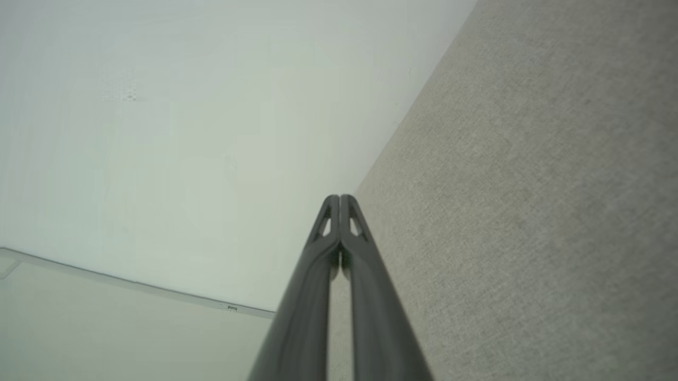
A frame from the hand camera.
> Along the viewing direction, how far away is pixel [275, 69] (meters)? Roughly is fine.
0.52
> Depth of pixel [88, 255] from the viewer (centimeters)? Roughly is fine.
89
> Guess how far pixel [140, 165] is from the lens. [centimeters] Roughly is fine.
66
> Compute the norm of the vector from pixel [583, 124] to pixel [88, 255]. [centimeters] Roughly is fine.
130
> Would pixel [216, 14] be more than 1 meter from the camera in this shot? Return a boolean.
false
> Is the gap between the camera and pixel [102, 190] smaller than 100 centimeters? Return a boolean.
true
